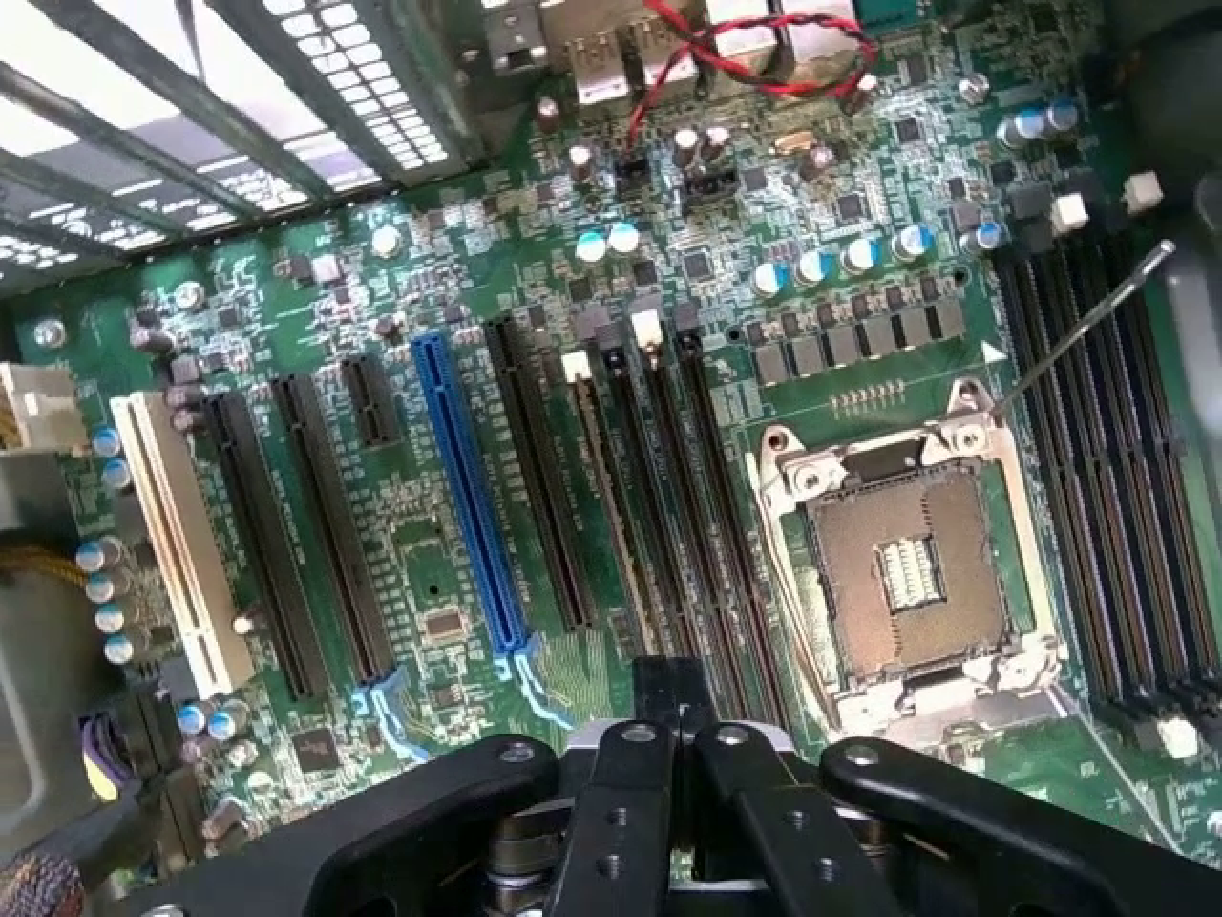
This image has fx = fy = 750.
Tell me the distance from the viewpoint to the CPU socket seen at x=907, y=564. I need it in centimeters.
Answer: 21.8 centimeters.
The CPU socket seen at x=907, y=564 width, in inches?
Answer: 3.0 inches.
